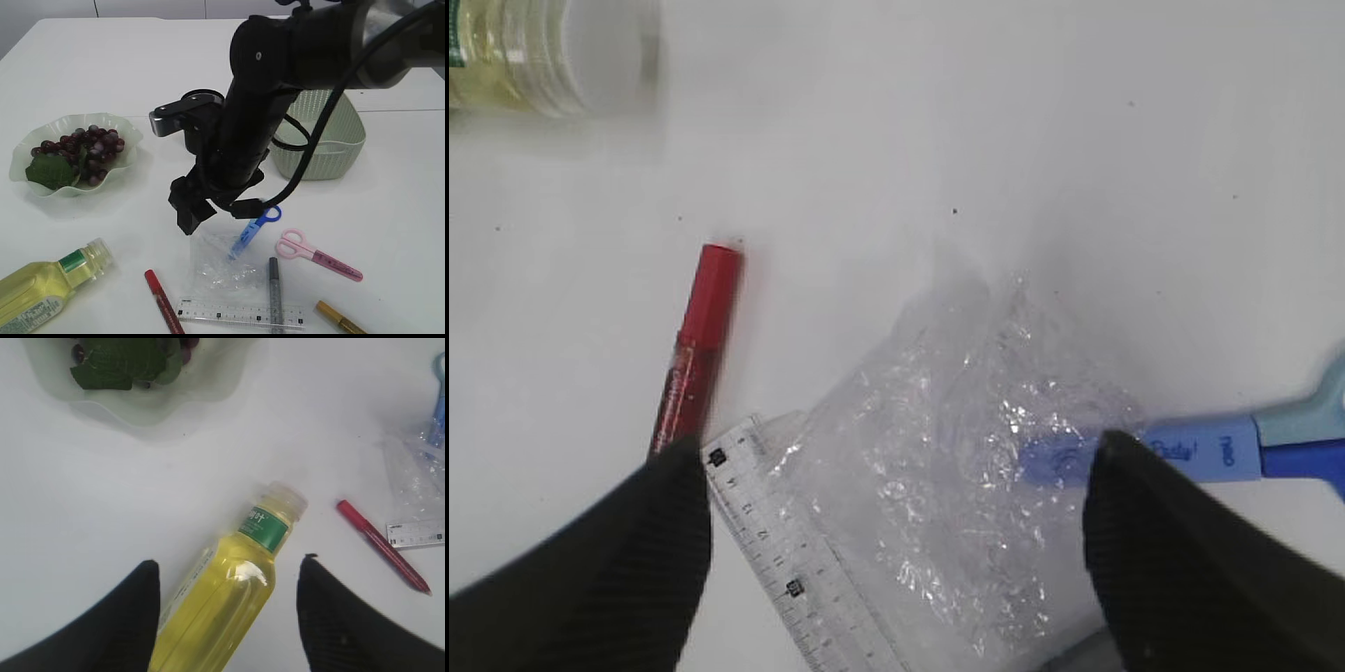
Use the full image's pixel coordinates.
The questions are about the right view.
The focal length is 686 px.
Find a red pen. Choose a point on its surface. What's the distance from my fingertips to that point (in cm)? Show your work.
Where the fingertips would meet: at (894, 452), depth: about 12.1 cm
Red pen: at (694, 357), depth: about 22.0 cm
Ahead = object depth - fingertip depth = 22.0 - 12.1 = 9.9 cm
Right of the fingertips: about -6.5 cm
Down from the fingertips: about -1.0 cm
Straight-line distance = sqrt(ahead^2 + right^2 + down^2) = sqrt(9.9^2 + (-6.5)^2 + (-1.0)^2) = 11.9 cm
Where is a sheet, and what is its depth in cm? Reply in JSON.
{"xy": [967, 462], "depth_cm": 21.8}
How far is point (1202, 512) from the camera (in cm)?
9.1
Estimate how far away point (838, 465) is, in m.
0.226
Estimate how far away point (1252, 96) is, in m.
0.194
